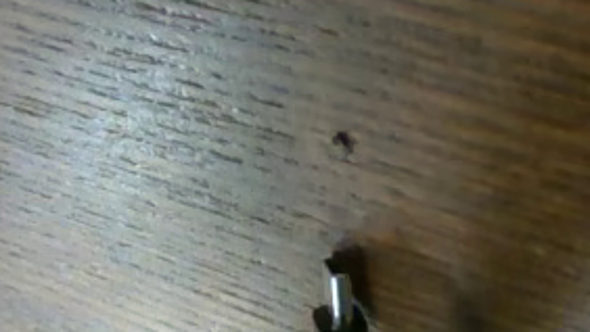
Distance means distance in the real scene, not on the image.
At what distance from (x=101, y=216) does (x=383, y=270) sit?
47 mm

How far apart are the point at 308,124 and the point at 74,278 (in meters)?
0.062

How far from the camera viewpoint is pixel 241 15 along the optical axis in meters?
0.078

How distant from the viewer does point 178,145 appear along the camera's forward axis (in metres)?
0.094

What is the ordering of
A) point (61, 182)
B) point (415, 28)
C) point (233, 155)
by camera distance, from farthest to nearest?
point (61, 182)
point (233, 155)
point (415, 28)

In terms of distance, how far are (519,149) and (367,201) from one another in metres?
0.021

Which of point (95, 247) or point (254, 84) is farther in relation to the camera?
point (95, 247)

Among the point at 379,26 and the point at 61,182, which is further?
the point at 61,182

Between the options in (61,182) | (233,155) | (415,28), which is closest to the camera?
(415,28)

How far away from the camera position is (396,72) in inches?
2.85

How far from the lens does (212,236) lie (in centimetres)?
10.0

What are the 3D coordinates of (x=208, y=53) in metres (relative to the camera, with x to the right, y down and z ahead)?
(-0.010, -0.013, 0.083)

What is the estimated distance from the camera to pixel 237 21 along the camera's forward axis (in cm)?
7.9

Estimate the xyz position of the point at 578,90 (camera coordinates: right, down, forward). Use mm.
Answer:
(28, -7, 63)

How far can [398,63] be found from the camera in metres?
0.072

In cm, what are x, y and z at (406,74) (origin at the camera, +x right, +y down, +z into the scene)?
(1.2, -1.0, 7.2)

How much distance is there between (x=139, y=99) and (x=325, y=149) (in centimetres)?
2.7

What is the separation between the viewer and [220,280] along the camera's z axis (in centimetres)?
10.5

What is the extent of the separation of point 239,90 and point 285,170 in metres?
0.011

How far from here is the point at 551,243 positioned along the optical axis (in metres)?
0.073

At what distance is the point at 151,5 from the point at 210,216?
0.099 ft

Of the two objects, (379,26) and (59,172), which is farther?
(59,172)

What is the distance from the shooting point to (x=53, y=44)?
95 mm
